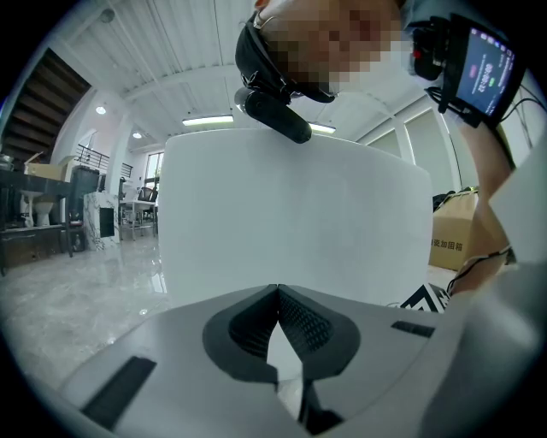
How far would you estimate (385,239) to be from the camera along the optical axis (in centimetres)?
23.1

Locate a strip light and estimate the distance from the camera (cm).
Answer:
[209,121], 222.4 cm

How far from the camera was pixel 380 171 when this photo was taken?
0.21 meters

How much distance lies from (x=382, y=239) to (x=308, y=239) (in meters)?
0.18

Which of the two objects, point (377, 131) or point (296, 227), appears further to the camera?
point (377, 131)

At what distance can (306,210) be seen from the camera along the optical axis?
0.671ft

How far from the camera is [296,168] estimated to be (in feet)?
0.64

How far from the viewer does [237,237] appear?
19.8cm

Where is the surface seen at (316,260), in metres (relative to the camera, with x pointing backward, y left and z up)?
(-0.217, -0.073, -0.072)

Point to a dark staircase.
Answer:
[64,93]

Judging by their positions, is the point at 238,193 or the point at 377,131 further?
the point at 377,131

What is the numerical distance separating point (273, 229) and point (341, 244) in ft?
0.42

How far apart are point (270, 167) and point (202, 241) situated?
161mm

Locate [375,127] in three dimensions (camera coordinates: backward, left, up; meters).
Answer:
(-2.487, -2.662, 2.444)

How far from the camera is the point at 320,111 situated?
2.38 meters

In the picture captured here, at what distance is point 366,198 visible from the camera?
21.5cm

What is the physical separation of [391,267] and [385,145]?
3.81 metres

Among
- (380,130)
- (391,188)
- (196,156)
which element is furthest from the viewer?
(380,130)

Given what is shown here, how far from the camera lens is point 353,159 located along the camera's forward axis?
20.3cm
